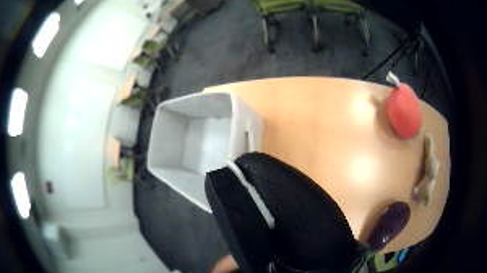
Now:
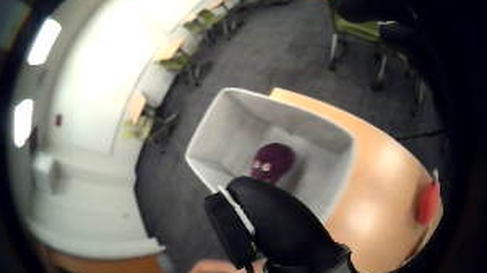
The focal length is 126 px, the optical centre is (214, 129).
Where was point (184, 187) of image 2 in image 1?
[183, 210]
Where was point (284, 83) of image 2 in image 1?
[234, 81]
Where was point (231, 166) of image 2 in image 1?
[193, 165]
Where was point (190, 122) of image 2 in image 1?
hidden
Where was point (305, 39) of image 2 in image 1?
[241, 35]
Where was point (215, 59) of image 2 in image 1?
[169, 83]
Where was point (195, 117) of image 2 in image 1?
hidden
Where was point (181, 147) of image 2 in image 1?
hidden
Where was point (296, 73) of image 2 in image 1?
[241, 68]
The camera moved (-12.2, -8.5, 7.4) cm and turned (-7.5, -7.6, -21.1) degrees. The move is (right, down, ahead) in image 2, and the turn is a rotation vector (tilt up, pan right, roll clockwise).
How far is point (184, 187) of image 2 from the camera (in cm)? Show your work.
Match in image 1: (183, 210)
Lens distortion: too large to triangulate
Depth ≈ 145.1 cm
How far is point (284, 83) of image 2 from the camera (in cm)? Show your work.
Match in image 1: (234, 81)
Lens distortion: too large to triangulate
Depth ≈ 112.8 cm
